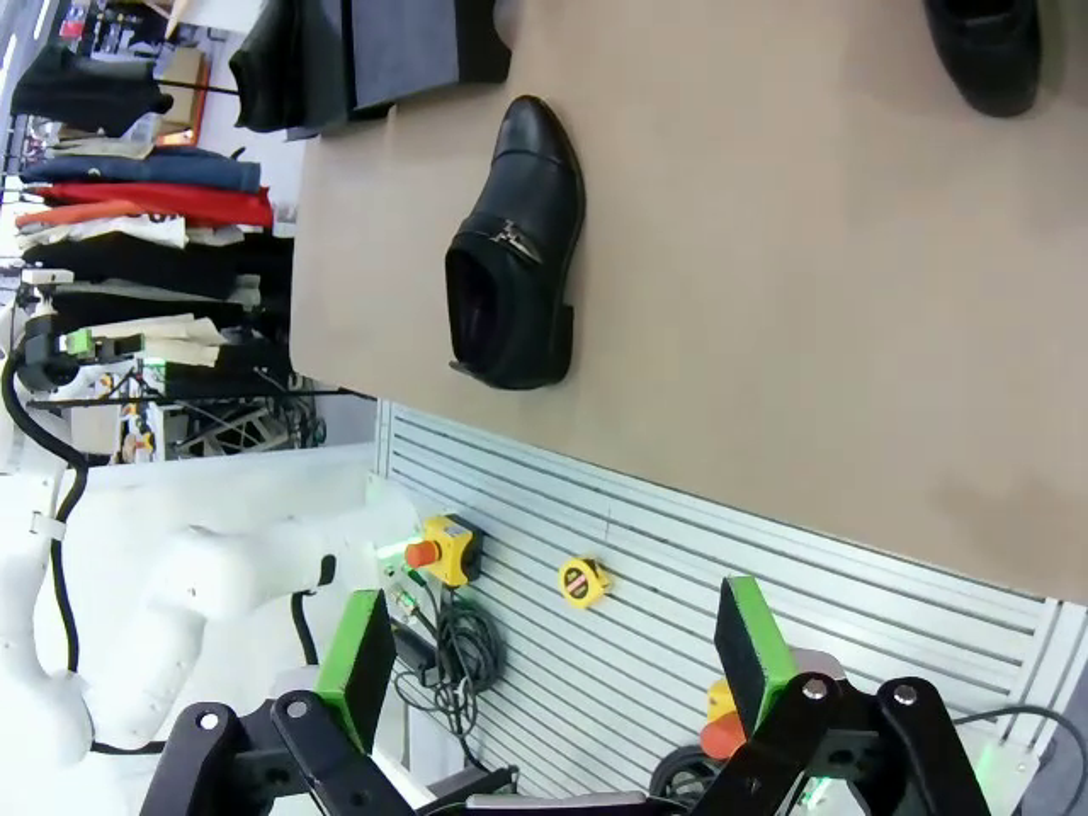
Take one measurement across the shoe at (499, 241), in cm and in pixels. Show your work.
Physical size ≈ 10.1 cm
Opposite edges: (456, 237), (573, 248)
Size in pixels = sqrt((573 - 456)^2 + (248 - 237)^2) = 118 px
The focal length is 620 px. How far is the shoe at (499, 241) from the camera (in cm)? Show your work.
Depth = focal length * physical size / size in pixels = 620 * 10.1 / 118 = 53.1 cm
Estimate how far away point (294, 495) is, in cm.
198.4
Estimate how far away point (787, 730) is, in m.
0.09
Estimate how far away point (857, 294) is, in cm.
36.6
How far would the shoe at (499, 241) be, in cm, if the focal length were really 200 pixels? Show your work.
Depth = focal length * physical size / size in pixels = 200 * 10.1 / 118 = 17.1 cm
